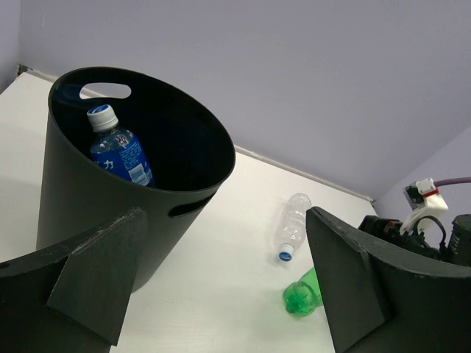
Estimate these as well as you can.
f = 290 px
Q: After swapping the blue-capped bottle at pixel column 116, row 151 with the green bottle at pixel column 302, row 296, is the green bottle at pixel column 302, row 296 on the right or left side of the blue-capped bottle at pixel column 116, row 151, as seen by the camera?
A: left
Q: Name the side of the blue-capped bottle at pixel column 116, row 151 where the green bottle at pixel column 302, row 296 is, right or left.
A: right
Q: If the picture were mirrored top-to-bottom, would the green bottle at pixel column 302, row 296 then sit nearer the bottom edge than the blue-capped bottle at pixel column 116, row 151?
A: no
